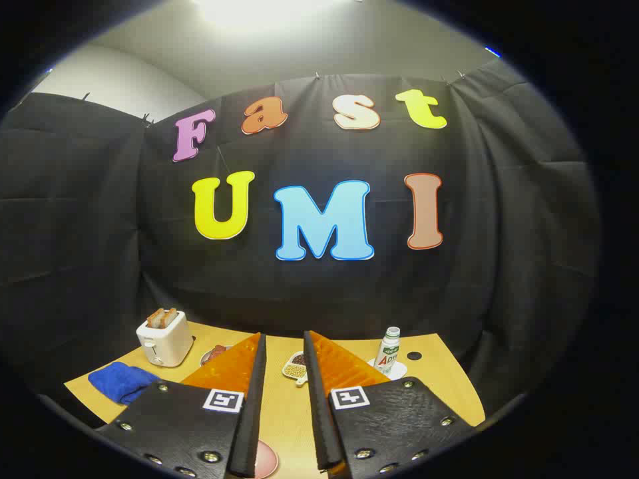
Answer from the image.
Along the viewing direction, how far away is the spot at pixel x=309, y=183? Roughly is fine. The camera is separated from the spot at pixel x=309, y=183 by 81cm.
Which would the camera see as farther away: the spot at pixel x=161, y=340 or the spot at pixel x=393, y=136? As for the spot at pixel x=161, y=340 and the spot at pixel x=393, y=136, the farther away is the spot at pixel x=393, y=136.
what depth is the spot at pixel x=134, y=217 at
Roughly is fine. The photo places the spot at pixel x=134, y=217 at a depth of 90cm.
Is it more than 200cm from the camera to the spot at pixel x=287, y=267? no
